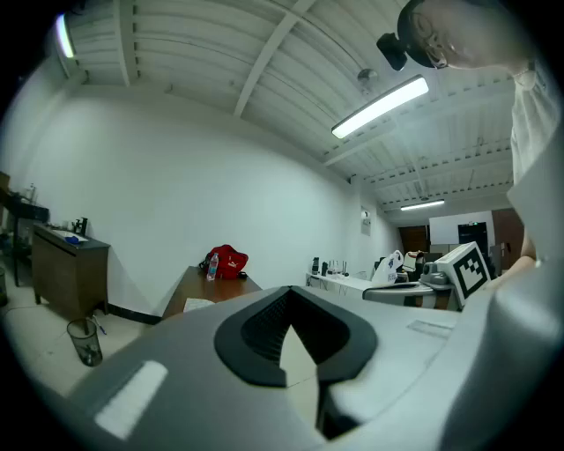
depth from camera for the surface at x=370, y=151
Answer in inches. Estimated at 75.7 inches.
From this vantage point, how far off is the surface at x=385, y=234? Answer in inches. Roughly 142.6 inches from the viewpoint.
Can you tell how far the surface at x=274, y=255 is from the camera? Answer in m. Approximately 1.632 metres.
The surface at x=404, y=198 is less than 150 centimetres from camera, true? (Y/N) N.
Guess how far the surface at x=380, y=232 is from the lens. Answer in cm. It's about 335.7 centimetres away.
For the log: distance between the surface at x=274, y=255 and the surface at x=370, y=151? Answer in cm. 235.4 centimetres or so.
